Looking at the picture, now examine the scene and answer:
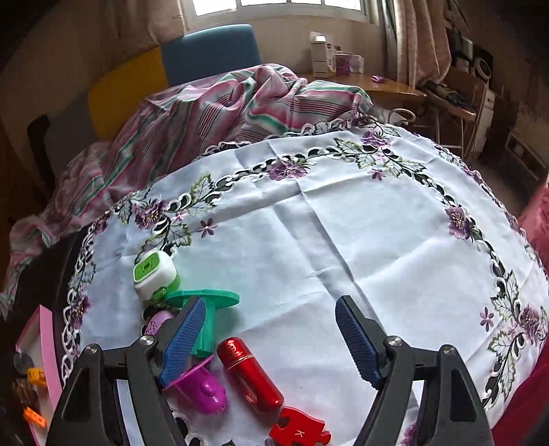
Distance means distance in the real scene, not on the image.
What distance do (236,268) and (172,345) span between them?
6.31 inches

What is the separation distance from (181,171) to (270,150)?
171 mm

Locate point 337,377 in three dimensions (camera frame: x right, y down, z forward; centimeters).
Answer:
(5.7, 11.6, 14.5)

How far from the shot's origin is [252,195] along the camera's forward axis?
29.4 cm

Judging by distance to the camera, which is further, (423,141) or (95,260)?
(423,141)

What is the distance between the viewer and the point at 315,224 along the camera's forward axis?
249 millimetres

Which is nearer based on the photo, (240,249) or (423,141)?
(240,249)

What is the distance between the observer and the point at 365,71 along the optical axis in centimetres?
86.8

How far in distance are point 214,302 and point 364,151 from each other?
13.79 inches

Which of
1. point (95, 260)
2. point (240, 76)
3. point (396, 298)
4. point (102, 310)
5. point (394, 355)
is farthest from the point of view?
point (240, 76)

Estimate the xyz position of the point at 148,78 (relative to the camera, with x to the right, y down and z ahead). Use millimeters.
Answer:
(-474, -627, 536)

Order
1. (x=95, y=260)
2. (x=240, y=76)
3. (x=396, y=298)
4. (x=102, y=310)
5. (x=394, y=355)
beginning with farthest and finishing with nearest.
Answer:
1. (x=240, y=76)
2. (x=95, y=260)
3. (x=102, y=310)
4. (x=396, y=298)
5. (x=394, y=355)

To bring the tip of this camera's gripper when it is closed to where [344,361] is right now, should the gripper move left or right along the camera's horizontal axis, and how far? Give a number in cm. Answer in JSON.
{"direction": "right", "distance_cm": 6.4}

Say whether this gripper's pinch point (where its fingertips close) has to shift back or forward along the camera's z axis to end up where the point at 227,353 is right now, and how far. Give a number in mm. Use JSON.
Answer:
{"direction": "forward", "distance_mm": 24}

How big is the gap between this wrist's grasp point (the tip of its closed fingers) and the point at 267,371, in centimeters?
8.4

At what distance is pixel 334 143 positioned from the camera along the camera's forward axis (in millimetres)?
350

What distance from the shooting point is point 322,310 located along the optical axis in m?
0.19

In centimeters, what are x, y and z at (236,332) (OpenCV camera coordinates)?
(-3.2, 8.8, 18.5)

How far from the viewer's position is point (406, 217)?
235mm

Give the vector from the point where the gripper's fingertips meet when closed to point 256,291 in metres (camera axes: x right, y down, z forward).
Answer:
(-0.015, 0.016, 0.079)

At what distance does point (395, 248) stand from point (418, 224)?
60 mm

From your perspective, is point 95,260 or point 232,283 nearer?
point 232,283

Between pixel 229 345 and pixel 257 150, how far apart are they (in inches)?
12.78

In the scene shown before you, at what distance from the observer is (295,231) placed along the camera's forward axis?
0.25m

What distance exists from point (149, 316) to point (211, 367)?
0.318 feet

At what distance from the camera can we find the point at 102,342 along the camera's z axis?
7.07 inches

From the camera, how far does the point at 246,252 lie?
240 mm
